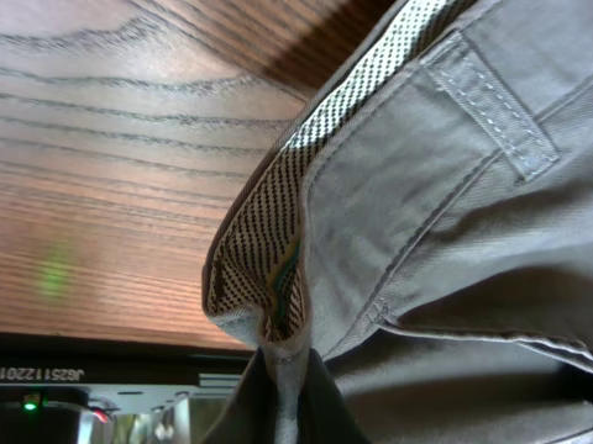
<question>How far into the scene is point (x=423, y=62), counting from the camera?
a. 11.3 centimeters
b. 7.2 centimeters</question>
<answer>a</answer>
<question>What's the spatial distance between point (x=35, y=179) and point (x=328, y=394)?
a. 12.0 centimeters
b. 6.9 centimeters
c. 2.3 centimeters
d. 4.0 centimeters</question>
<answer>a</answer>
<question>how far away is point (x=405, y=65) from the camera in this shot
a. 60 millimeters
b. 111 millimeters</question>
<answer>b</answer>
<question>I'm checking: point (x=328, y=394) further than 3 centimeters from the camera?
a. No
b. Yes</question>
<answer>b</answer>
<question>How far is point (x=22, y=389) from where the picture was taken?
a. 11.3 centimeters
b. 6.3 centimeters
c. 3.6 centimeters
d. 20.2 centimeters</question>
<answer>d</answer>
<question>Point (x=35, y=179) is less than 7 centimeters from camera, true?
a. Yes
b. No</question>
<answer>b</answer>
